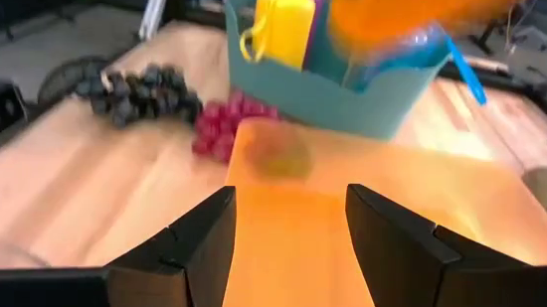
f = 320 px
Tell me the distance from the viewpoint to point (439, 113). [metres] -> 0.518 m
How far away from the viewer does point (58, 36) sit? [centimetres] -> 234.1 cm
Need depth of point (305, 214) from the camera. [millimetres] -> 305 mm
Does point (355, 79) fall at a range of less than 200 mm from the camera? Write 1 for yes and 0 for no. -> 0
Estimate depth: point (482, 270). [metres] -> 0.051 m
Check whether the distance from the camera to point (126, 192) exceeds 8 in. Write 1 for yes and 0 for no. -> 1
